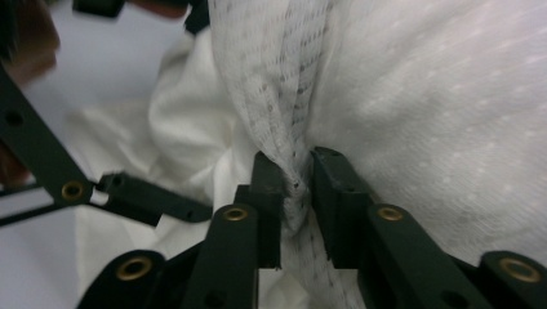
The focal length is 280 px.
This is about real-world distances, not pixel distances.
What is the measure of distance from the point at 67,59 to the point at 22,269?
0.161m

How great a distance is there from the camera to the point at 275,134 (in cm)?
9.4

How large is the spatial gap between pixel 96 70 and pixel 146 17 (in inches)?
2.47

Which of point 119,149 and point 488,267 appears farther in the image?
point 119,149

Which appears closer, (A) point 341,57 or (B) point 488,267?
(B) point 488,267

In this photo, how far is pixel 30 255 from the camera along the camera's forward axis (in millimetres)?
180

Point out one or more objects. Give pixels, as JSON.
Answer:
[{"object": "mesh bag", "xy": [418, 97]}]

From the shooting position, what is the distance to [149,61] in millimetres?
226

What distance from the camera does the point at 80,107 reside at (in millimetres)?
214

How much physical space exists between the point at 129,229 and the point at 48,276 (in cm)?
5.6

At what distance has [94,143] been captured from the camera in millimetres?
201

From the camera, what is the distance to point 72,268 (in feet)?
0.577

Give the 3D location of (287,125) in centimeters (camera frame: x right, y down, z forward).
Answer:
(0.5, -1.0, 9.5)

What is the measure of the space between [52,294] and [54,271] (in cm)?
1.3

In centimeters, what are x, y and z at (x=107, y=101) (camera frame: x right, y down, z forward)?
(-12.7, -4.2, 21.5)

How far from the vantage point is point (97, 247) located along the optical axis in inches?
7.08

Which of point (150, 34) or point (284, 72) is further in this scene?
point (150, 34)

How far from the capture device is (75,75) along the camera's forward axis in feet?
0.735
